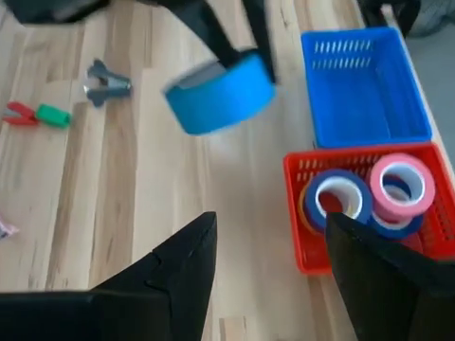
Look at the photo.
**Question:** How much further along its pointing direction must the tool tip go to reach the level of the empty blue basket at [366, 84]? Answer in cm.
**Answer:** about 31.2 centimeters

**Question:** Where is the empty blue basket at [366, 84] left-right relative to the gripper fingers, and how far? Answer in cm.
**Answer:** 14.4 centimeters to the right

